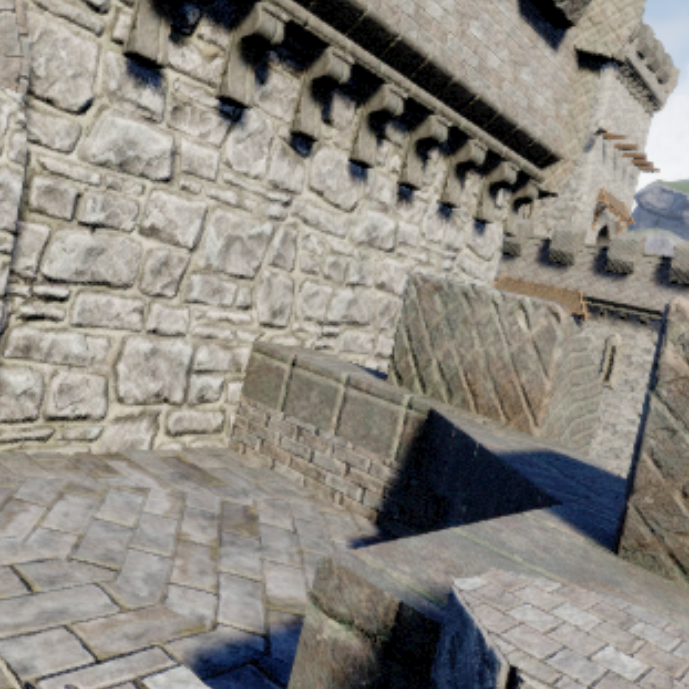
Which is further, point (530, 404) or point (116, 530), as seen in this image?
point (530, 404)

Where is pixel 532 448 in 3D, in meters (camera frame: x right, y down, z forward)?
(1.19, 0.63, 5.08)

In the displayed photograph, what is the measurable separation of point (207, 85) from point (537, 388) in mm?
3546

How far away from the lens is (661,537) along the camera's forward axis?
2.86 meters

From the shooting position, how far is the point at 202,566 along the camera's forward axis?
436 cm

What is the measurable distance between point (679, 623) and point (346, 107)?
19.2 ft

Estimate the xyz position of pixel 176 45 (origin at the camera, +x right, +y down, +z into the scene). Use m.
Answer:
(-1.35, -2.41, 5.27)

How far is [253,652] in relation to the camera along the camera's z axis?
11.8 ft

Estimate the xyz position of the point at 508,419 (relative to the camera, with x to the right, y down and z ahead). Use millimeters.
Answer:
(1192, 511, 5782)

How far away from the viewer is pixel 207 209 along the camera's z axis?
6.00m

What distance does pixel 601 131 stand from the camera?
45.7 metres

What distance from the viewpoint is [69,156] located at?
189 inches

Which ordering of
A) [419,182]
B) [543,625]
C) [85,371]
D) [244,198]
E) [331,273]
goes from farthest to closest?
[419,182], [331,273], [244,198], [85,371], [543,625]

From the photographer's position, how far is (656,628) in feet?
5.85

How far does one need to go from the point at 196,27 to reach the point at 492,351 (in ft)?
11.6

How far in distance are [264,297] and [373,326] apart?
78.2 inches

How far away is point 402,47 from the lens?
7.04m

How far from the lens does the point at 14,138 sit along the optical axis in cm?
419

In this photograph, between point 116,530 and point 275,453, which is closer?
point 116,530

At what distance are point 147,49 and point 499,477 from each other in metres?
3.76

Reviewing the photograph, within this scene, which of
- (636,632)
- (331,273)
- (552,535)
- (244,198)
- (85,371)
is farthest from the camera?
(331,273)

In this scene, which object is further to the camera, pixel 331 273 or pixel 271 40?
pixel 331 273

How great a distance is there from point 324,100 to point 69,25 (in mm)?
2933
